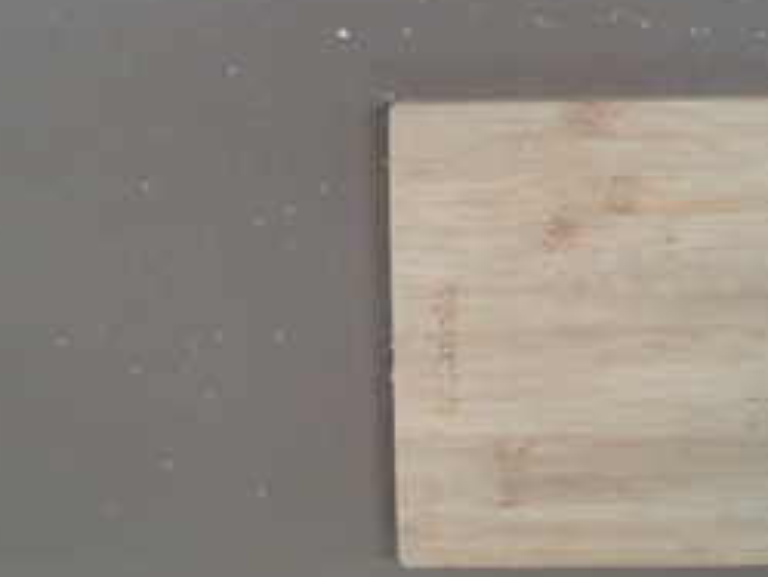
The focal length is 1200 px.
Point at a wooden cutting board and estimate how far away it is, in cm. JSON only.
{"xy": [636, 285], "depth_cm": 57.4}
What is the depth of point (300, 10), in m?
0.565
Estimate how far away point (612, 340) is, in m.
0.580
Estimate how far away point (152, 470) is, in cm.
61.6
